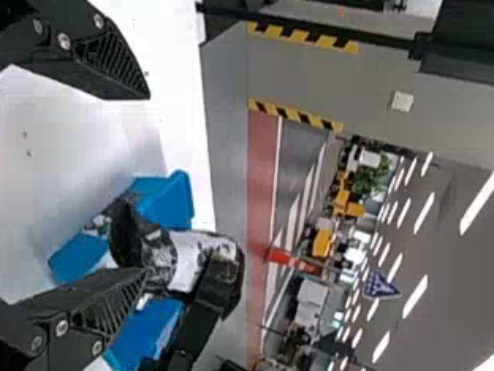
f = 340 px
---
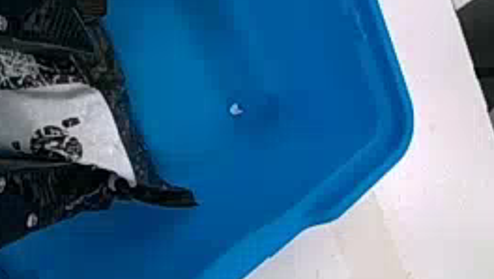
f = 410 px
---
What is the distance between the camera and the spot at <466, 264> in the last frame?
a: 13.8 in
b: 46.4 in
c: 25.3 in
a: 13.8 in

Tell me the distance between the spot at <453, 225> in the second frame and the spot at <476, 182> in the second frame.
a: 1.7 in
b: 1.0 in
a: 1.7 in

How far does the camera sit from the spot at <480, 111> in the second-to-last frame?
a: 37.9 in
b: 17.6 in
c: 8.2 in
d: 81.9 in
d: 81.9 in

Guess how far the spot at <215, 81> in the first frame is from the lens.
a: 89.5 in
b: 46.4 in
a: 89.5 in

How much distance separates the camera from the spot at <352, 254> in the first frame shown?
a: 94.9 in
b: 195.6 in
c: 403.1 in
c: 403.1 in

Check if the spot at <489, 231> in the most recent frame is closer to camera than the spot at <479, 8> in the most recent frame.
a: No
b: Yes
b: Yes

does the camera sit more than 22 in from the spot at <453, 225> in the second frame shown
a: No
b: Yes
a: No

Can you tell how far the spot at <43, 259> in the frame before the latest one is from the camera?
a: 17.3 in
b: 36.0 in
a: 17.3 in

